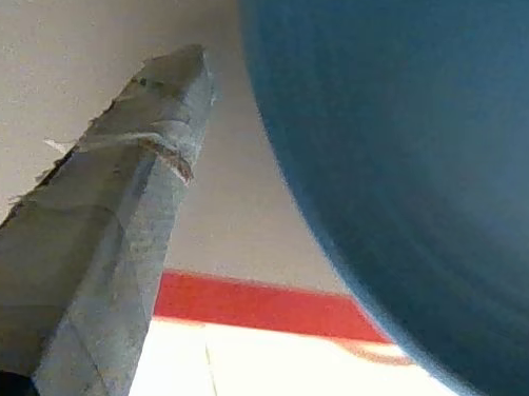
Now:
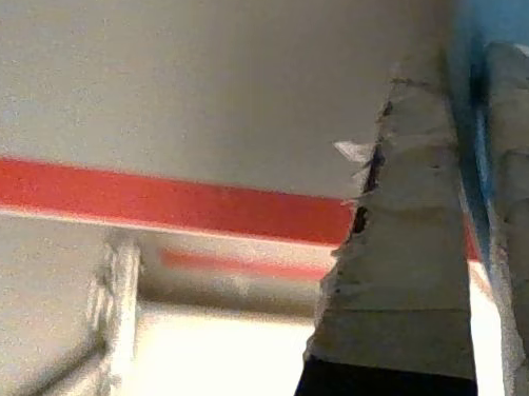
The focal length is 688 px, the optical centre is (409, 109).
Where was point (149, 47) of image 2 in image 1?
out of view
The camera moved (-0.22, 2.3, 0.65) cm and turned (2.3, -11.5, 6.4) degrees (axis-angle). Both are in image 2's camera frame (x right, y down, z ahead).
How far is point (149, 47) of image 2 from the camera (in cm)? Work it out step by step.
Same point in image 1: out of view, so can't triangulate
Depth ≈ 12.8 cm
